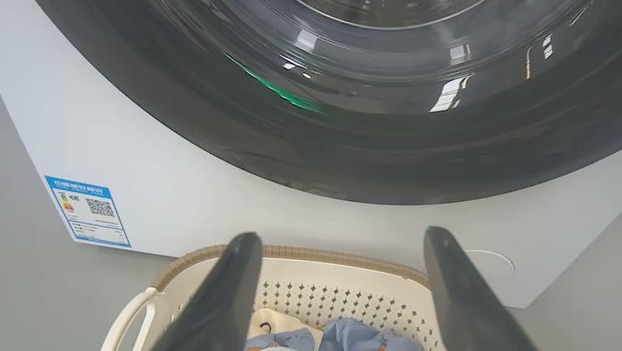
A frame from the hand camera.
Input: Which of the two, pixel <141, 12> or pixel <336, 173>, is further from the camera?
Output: pixel <336, 173>
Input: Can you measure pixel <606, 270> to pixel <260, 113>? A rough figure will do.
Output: around 24 in
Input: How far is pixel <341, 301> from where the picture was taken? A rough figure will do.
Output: around 17 in
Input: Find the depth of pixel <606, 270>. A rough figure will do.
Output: around 24 in
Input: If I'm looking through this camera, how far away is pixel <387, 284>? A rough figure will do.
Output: around 16 in
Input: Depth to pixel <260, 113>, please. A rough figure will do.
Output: around 13 in
